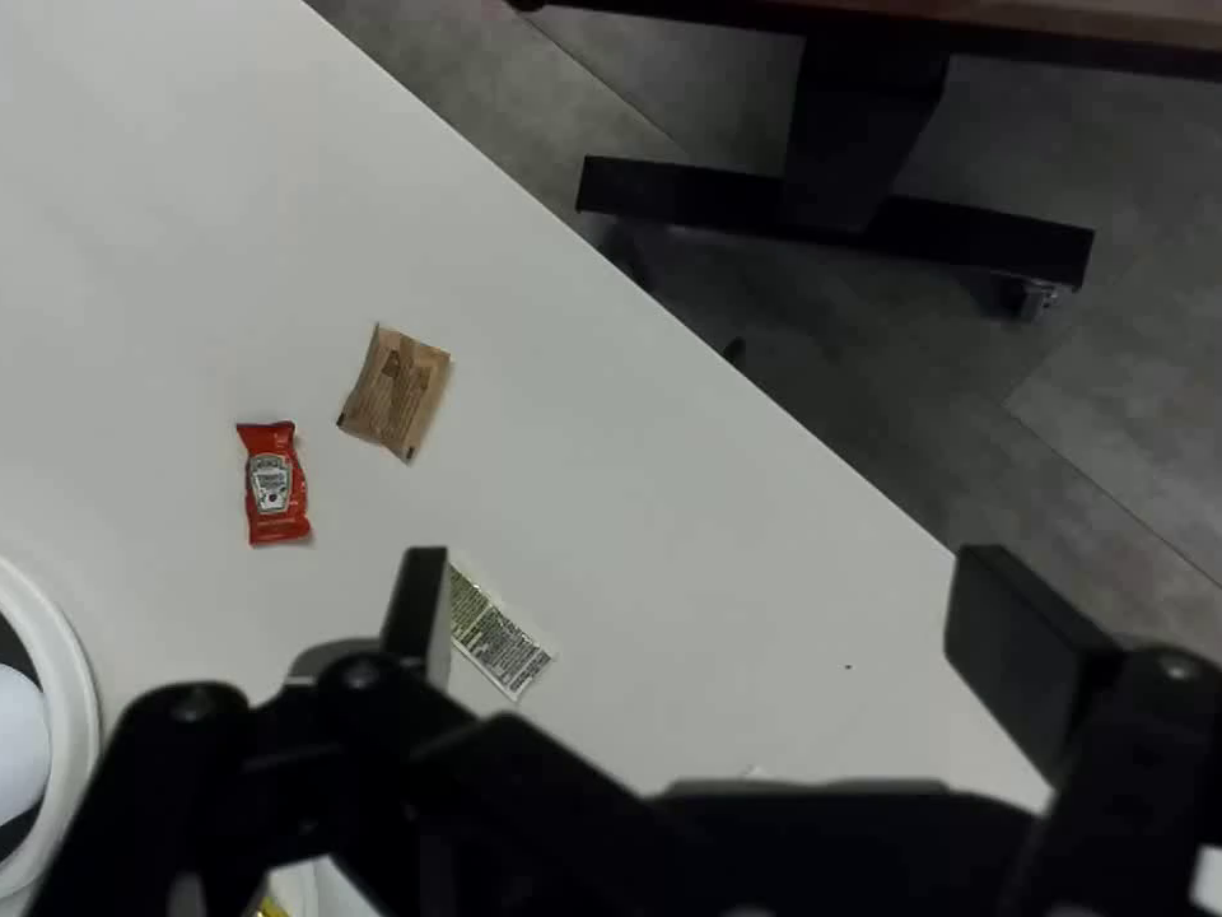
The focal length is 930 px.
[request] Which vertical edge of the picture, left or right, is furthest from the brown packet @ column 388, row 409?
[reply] right
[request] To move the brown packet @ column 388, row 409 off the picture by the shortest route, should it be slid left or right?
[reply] left
